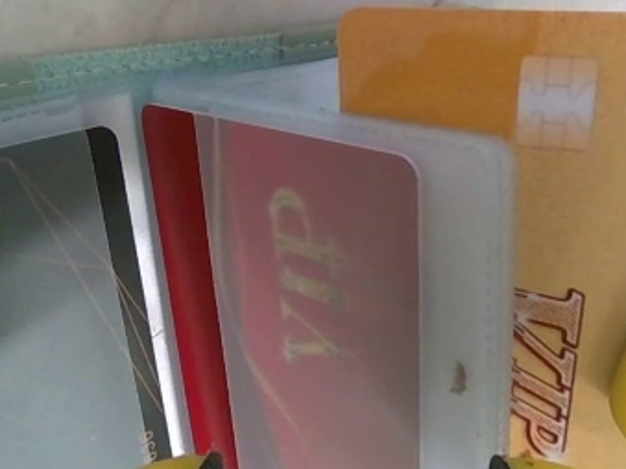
In the actual world, point (x=429, y=32) is how far from point (x=420, y=348) in millimeters?
=> roughly 40 mm
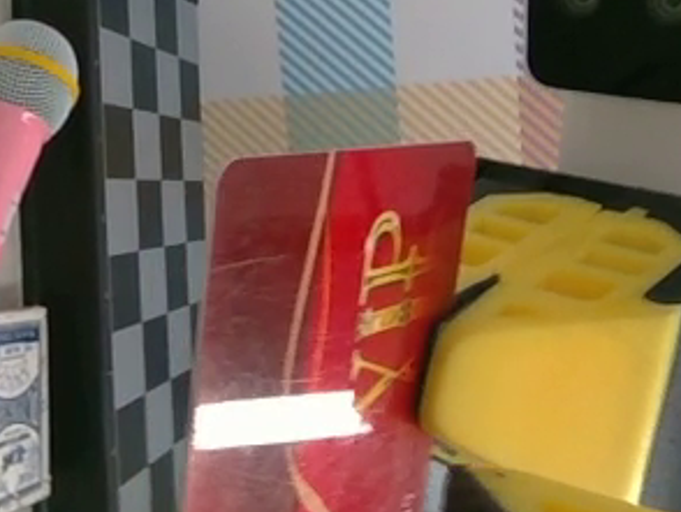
In the actual world, point (x=258, y=26) is how far from point (x=237, y=45) in millimeters?
=> roughly 22 mm
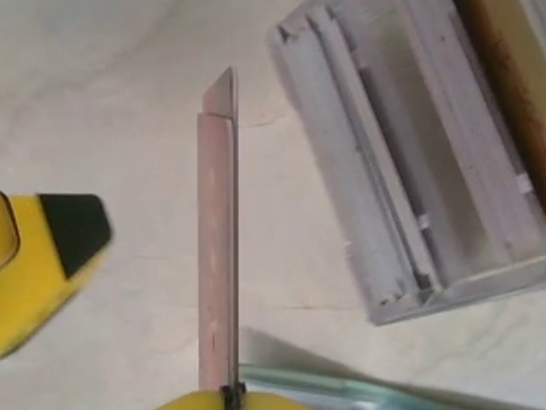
In the actual world, point (x=254, y=40) is how far from point (x=116, y=57) in millimeters?
=> roughly 95 mm
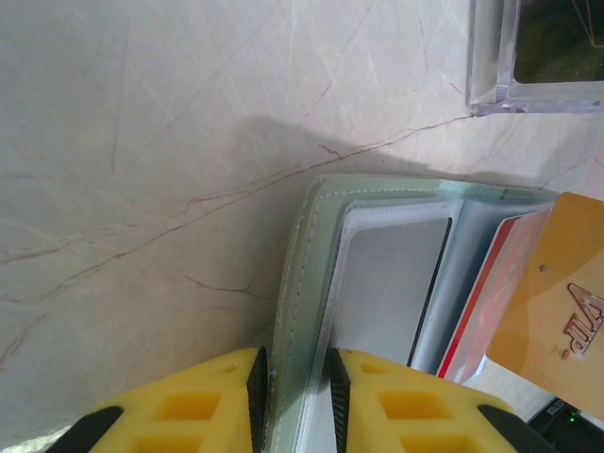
In the actual world, point (x=367, y=90) is how far from point (x=324, y=87) in millimeters?
=> roughly 13 mm
